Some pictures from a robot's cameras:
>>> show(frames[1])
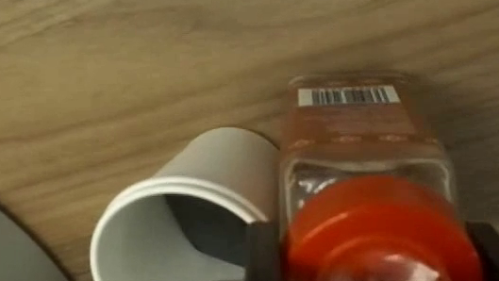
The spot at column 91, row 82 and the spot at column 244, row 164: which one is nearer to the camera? The spot at column 244, row 164
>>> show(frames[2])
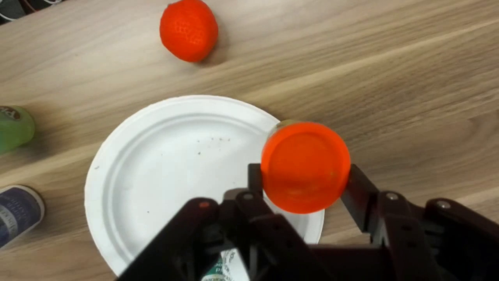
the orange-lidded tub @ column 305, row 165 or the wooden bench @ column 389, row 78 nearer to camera The orange-lidded tub
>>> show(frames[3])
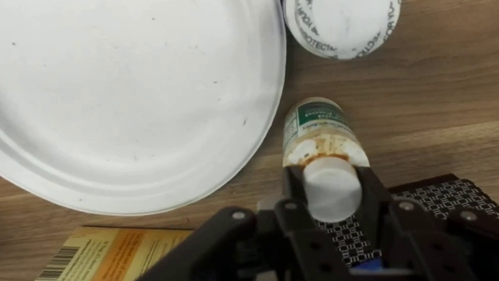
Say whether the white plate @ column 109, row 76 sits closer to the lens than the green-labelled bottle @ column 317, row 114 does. No
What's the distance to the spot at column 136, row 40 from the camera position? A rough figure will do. Roughly 23 centimetres
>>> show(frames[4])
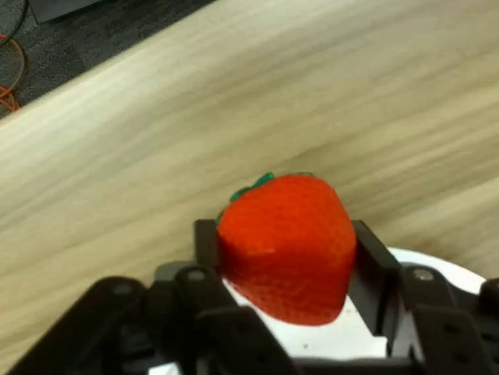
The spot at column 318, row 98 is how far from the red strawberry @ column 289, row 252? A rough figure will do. Roughly 9 centimetres
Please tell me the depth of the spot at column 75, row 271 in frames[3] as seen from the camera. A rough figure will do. Roughly 24 centimetres
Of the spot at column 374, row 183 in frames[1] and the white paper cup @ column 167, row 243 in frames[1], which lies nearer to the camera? The spot at column 374, row 183 in frames[1]
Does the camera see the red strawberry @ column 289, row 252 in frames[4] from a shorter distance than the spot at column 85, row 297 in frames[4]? No
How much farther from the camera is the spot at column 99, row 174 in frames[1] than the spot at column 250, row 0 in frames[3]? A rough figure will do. 7 centimetres
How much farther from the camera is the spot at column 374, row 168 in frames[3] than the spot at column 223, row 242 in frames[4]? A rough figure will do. 10 centimetres
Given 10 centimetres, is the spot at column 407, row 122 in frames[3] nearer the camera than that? No
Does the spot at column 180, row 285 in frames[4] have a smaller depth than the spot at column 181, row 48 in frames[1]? Yes
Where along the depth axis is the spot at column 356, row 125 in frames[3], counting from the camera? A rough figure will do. Roughly 24 centimetres
